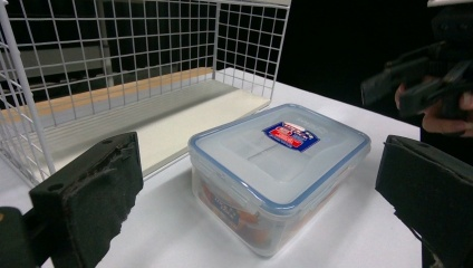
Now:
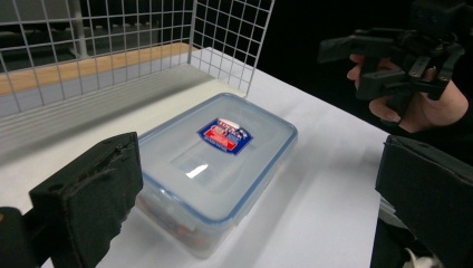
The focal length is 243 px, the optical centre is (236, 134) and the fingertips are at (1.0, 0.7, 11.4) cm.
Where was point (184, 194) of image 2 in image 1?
[248, 178]
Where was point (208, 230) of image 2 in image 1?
[270, 217]
